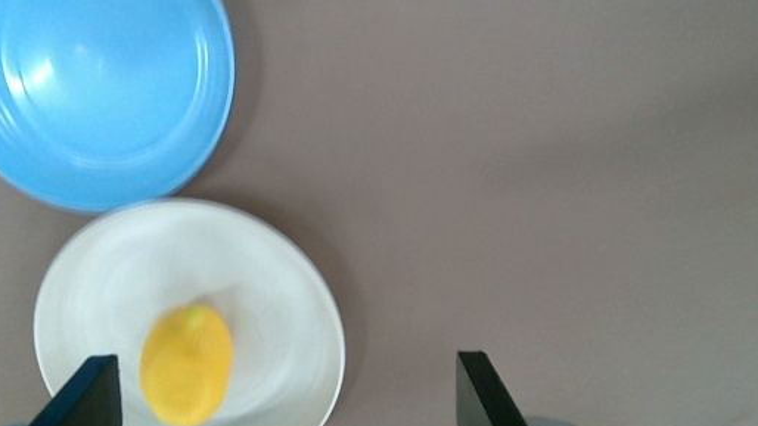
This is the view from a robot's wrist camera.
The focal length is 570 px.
To line up with the gripper, the lemon must be moved to the right in this image.
To line up with the gripper, the plate near x=148, y=260 should be shifted sideways, as seen in the image, to the right.
Along the image's vertical axis, the plate near x=148, y=260 is displaced from the lemon in this direction: up.
